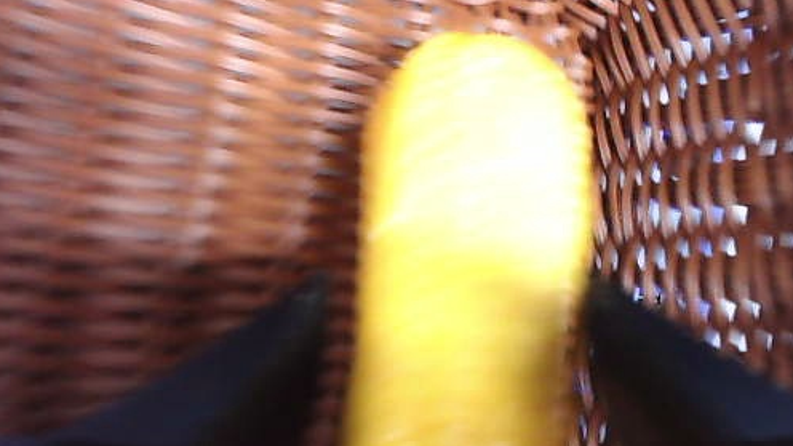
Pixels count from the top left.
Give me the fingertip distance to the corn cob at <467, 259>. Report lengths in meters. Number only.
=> 0.017
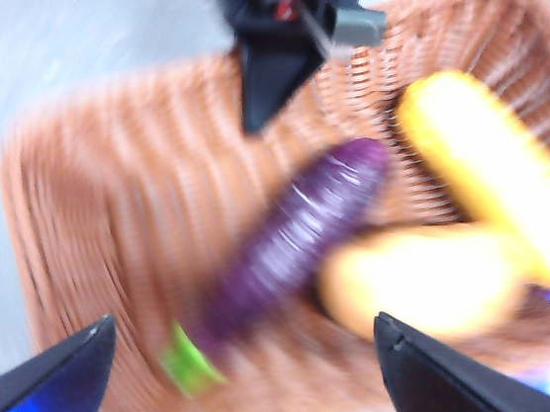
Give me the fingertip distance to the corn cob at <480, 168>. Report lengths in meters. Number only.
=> 0.214
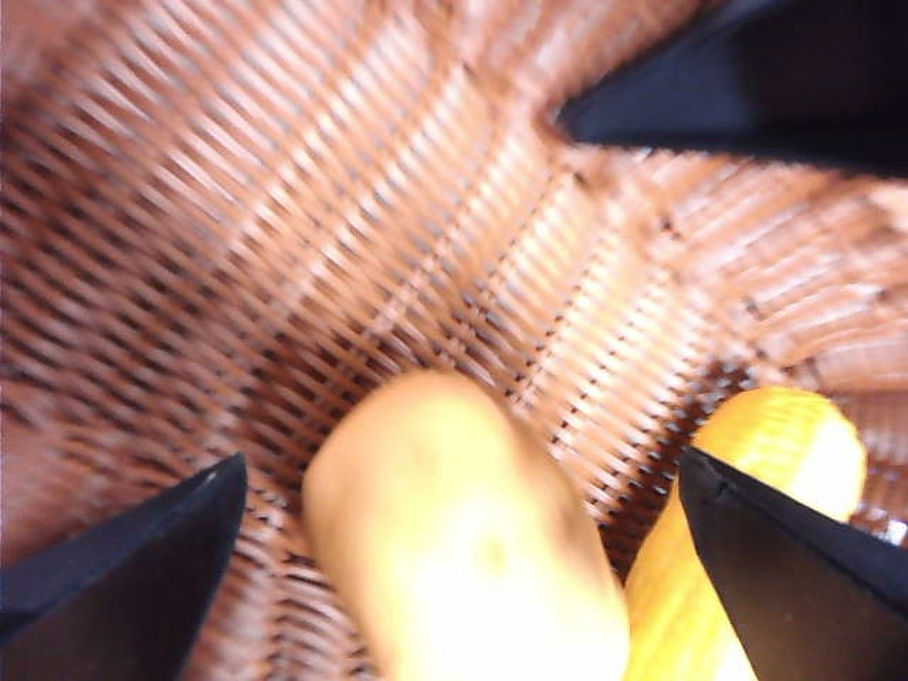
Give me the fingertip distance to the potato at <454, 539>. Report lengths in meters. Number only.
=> 0.015
